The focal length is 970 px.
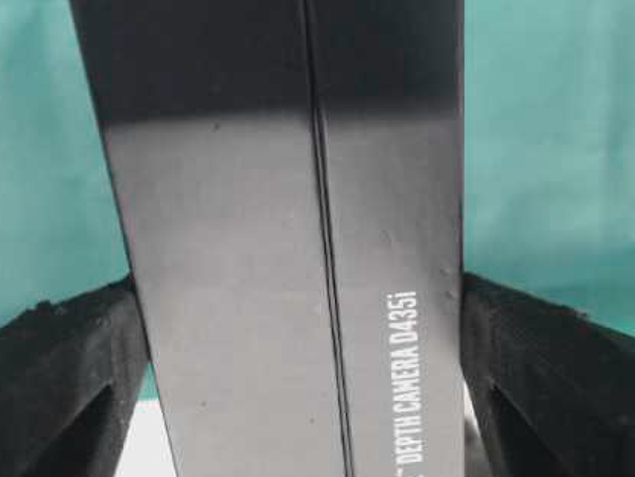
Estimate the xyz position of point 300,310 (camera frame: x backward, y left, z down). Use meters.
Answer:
(-0.152, 0.003, 0.011)

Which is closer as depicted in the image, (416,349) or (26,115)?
(416,349)

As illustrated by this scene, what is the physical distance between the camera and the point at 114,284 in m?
0.15

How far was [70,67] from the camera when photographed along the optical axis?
44.9cm

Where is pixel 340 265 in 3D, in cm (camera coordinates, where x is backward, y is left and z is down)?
(-14.9, -0.3, 0.4)

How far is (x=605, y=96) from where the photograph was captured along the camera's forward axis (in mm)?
472

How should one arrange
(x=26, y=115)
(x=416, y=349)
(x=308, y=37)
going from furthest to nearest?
(x=26, y=115) → (x=416, y=349) → (x=308, y=37)

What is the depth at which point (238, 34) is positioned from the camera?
0.13 metres

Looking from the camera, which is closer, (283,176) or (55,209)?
(283,176)

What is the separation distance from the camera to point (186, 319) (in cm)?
15.3

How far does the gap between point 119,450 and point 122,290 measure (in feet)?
0.08

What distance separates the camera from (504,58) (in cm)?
45.9

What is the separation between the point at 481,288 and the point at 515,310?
14 mm

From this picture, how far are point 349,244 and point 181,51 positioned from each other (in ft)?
0.13

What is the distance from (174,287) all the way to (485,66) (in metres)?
0.34

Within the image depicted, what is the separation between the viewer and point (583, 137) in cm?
48.2

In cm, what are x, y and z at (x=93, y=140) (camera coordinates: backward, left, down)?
(-46.7, 10.8, -4.7)

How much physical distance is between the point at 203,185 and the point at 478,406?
0.177ft

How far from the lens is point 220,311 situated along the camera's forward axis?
0.500 ft

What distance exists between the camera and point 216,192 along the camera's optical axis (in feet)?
0.47

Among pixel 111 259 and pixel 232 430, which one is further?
pixel 111 259

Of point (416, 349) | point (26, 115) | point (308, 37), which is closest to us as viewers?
point (308, 37)

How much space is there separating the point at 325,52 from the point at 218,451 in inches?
2.86
